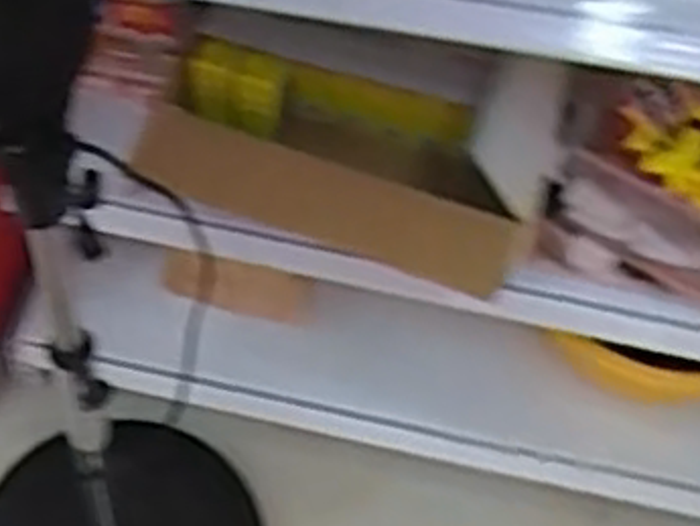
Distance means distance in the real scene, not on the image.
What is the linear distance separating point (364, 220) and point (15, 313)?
0.479 metres

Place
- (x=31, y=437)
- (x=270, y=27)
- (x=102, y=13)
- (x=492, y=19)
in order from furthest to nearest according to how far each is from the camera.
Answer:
(x=31, y=437) > (x=102, y=13) > (x=270, y=27) > (x=492, y=19)

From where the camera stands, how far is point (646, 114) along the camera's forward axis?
1104 mm

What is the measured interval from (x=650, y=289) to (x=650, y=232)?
7.0 centimetres

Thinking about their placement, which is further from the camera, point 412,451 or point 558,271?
point 412,451

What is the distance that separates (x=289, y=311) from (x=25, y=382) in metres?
0.322

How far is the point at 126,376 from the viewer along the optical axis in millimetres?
1323

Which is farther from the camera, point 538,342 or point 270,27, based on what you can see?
point 538,342

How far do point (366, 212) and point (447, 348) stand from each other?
0.261 metres

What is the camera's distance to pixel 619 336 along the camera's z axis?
1212mm

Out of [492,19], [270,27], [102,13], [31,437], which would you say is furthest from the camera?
[31,437]

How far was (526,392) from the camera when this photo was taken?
1.289 meters

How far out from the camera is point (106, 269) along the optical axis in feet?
4.271

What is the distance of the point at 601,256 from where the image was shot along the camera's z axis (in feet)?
3.823

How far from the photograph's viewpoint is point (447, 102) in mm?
1119

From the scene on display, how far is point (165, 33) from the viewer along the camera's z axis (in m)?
1.256

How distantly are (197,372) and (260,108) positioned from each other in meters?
0.309

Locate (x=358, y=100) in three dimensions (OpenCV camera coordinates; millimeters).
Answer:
(7, -151, 1173)

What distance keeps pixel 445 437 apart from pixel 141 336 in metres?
0.330

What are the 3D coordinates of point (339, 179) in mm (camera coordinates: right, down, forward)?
(-9, -70, 1062)

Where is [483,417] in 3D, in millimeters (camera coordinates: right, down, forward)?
(132, 154, 1312)

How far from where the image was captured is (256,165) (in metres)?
1.076

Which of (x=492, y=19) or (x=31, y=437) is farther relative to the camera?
(x=31, y=437)
